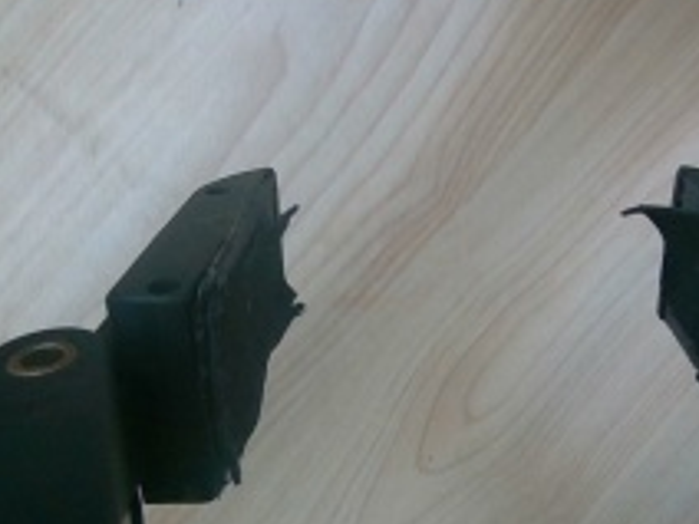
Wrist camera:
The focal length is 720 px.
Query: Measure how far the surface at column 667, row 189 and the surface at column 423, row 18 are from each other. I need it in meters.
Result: 0.095
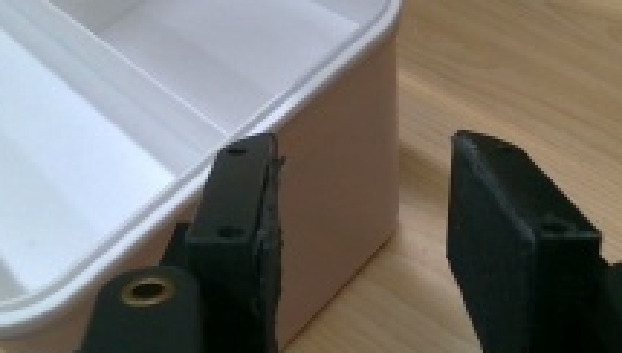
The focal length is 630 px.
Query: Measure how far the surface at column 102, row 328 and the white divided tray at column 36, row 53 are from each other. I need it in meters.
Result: 0.202
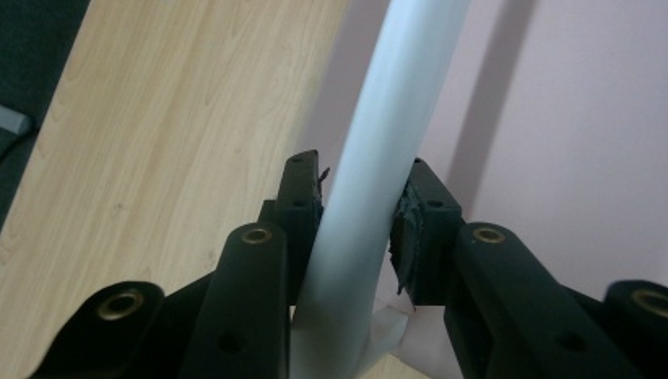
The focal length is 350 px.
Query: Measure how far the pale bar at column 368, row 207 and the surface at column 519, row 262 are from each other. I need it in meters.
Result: 0.034
